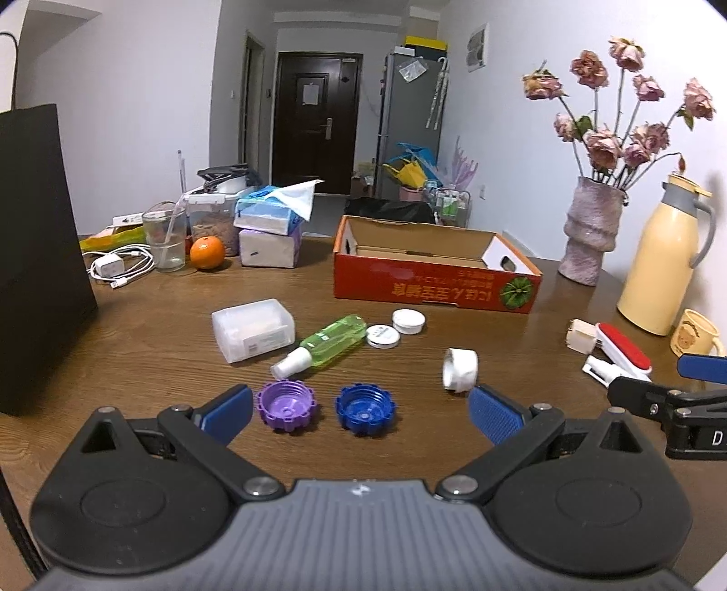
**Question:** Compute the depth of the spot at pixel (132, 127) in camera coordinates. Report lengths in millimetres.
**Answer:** Approximately 2126 millimetres.

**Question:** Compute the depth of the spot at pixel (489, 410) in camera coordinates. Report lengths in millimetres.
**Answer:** Approximately 120 millimetres.

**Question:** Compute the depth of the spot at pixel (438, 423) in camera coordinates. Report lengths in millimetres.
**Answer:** Approximately 306 millimetres.

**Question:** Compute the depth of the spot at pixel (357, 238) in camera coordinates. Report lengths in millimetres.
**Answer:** Approximately 687 millimetres.

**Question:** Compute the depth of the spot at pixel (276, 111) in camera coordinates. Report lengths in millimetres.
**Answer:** Approximately 4076 millimetres.

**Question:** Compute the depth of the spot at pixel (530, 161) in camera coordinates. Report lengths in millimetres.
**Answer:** Approximately 1336 millimetres.

